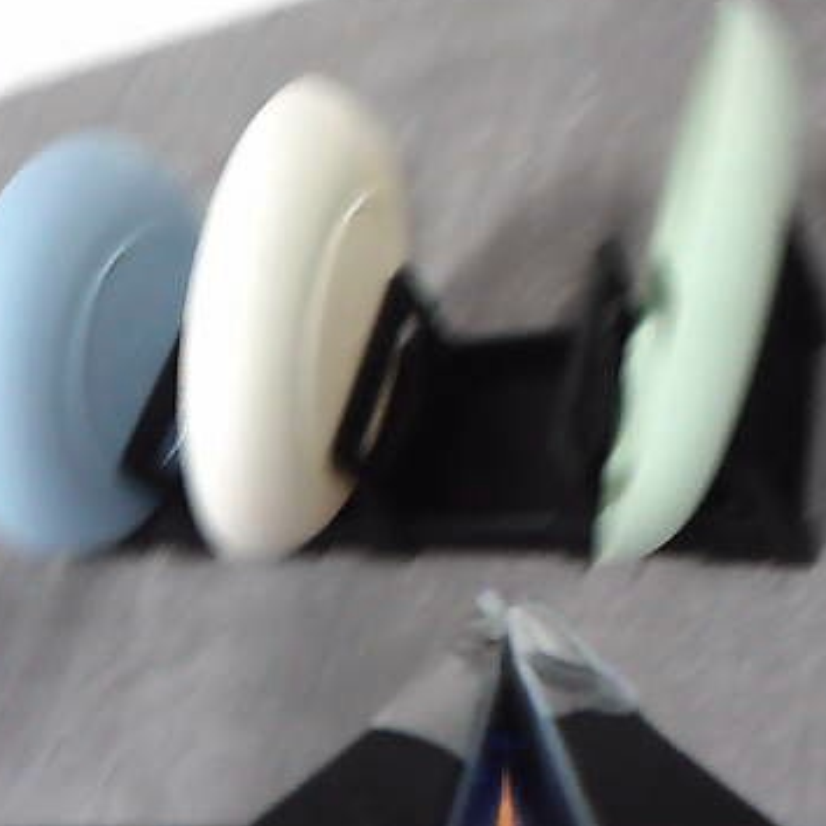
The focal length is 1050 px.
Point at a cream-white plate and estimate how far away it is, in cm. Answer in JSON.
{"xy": [292, 302], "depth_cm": 36.1}
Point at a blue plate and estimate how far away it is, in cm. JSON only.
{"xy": [59, 339], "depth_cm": 43.7}
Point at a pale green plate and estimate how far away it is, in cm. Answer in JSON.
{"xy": [701, 269], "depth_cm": 26.8}
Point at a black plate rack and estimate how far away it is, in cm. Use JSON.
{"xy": [502, 435], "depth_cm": 48.9}
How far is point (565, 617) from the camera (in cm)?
42.5
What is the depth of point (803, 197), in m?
0.491
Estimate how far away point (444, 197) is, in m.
0.615
